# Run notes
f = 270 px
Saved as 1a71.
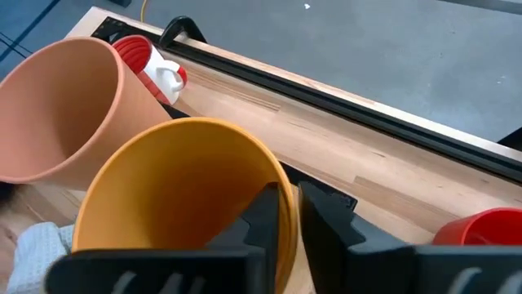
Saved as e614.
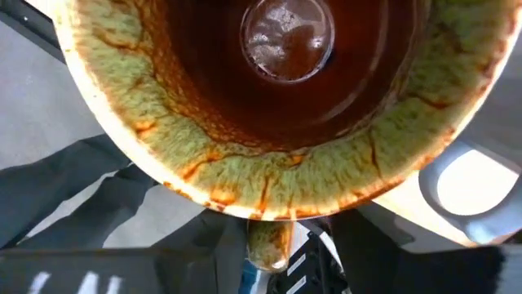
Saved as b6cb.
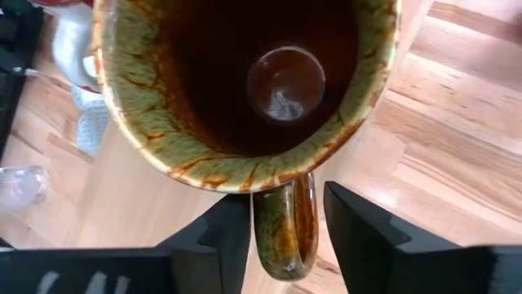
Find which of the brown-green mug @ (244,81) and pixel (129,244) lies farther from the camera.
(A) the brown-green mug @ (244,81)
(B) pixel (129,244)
B
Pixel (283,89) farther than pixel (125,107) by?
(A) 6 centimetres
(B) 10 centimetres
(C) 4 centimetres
A
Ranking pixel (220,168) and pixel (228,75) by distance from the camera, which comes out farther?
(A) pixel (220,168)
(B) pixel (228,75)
B
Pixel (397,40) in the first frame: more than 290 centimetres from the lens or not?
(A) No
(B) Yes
A
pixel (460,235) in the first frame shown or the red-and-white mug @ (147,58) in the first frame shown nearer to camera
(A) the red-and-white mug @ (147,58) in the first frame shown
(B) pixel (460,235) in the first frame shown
B
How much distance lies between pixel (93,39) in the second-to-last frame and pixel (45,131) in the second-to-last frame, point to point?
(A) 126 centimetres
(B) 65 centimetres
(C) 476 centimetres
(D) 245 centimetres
A
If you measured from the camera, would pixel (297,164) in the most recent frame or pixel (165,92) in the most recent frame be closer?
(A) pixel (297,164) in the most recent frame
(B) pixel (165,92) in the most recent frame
A
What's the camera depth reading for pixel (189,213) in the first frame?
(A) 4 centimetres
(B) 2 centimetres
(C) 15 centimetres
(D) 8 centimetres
C
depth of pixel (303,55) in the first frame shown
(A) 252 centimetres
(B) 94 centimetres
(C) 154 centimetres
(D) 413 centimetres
C
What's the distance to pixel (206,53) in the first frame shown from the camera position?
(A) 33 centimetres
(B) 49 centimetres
B
